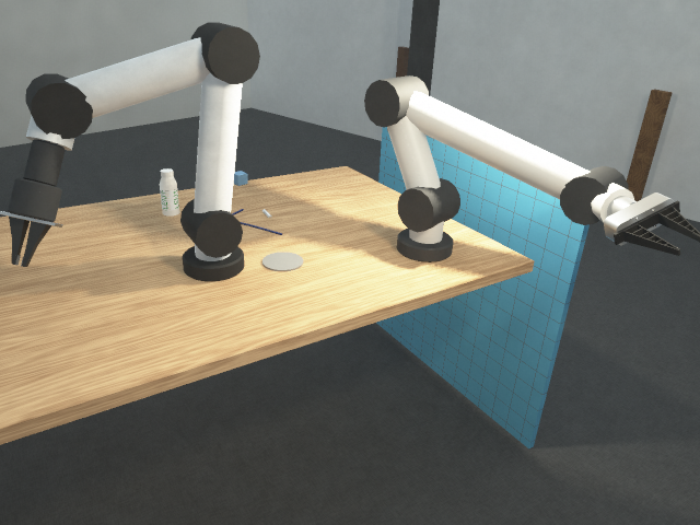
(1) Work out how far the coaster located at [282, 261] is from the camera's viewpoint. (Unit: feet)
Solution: 4.0
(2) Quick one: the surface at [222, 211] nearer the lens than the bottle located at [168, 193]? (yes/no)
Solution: yes
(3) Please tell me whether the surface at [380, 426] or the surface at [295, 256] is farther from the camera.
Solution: surface at [380, 426]
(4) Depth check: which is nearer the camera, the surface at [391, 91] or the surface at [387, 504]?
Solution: surface at [391, 91]
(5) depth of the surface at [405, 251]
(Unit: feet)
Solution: 4.2
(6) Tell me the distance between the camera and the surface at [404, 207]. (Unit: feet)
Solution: 4.1
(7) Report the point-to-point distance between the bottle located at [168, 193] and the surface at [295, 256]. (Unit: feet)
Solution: 1.3
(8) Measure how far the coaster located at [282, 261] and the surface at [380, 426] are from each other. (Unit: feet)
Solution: 2.4
